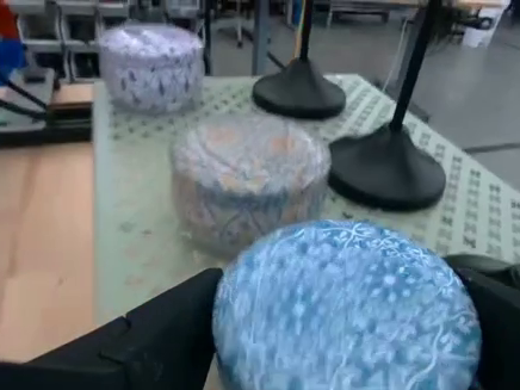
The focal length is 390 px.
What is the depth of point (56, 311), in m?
0.278
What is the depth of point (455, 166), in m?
0.230
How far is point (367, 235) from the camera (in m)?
0.098
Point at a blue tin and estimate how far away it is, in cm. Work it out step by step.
Location: (350, 316)
Endpoints: (212, 324), (480, 324)
Apparent size = 480 - 212 = 268 px
Real size: about 5.9 cm
Distance = focal length * real size / apparent size = 390 * 5.9 / 268 = 8.6 cm
